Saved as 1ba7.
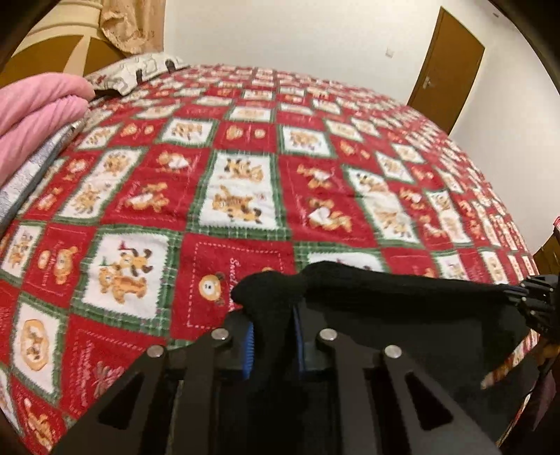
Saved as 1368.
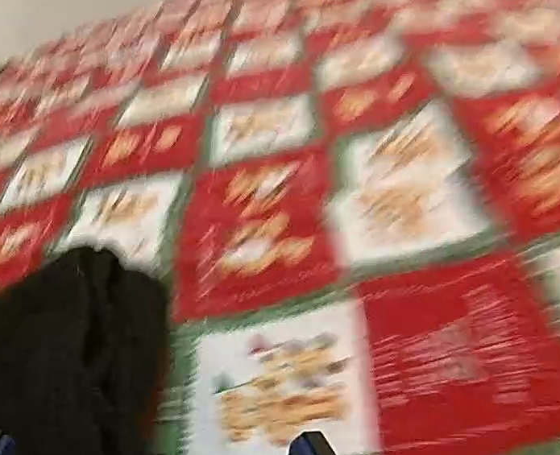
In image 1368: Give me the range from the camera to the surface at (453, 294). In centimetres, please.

About 20.7 centimetres.

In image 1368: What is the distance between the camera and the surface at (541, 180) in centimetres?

About 24.9 centimetres.

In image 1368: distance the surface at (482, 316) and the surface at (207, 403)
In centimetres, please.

About 12.0 centimetres.

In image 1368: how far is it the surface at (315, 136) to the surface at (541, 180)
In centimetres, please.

About 16.7 centimetres.

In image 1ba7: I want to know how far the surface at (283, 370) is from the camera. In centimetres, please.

About 9.4 centimetres.

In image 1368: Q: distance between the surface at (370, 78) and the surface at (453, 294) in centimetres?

About 26.1 centimetres.

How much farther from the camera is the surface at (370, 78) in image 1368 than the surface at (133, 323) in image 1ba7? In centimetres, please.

29.4 centimetres.

